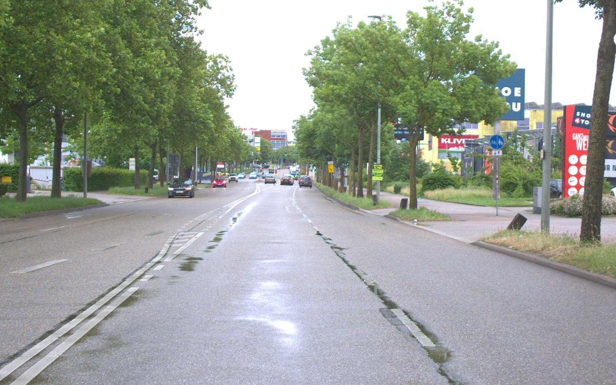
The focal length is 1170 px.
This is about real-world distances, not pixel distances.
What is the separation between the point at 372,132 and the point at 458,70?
30.5m

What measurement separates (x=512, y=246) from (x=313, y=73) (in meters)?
43.2

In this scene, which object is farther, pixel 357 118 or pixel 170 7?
pixel 357 118

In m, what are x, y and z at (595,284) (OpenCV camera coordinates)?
(4.07, 1.30, 16.51)

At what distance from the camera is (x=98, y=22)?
4276cm

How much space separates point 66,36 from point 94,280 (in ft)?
82.6

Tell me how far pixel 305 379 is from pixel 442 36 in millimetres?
35416

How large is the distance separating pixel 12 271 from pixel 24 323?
22.2 feet

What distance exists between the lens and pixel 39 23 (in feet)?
139

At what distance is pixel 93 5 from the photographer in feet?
141

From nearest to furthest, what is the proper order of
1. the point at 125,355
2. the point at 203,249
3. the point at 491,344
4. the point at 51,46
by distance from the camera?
the point at 125,355 → the point at 491,344 → the point at 203,249 → the point at 51,46

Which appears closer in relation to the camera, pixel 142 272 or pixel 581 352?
pixel 581 352

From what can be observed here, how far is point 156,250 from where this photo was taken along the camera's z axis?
2363 centimetres

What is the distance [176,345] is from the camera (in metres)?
10.5

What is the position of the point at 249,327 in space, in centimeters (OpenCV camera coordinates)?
(-59, 136, 1180)

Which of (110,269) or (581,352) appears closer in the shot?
(581,352)

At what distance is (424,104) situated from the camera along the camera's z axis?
42769 mm

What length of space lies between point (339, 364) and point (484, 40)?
116 feet

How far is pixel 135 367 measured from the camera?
9.27 meters

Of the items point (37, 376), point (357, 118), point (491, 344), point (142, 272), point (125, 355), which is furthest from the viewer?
point (357, 118)

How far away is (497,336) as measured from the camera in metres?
11.3

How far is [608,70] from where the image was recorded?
20323 millimetres

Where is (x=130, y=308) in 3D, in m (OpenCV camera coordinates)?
(-2.04, 1.32, 13.32)
